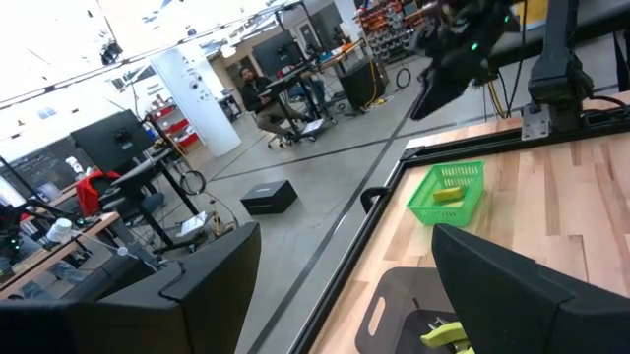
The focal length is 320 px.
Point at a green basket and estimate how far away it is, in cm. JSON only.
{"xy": [463, 173], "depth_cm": 65.5}
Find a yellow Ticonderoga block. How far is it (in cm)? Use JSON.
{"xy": [451, 193], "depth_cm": 61.3}
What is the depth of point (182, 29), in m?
4.682
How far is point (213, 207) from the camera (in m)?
3.605
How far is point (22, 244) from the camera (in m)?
1.969
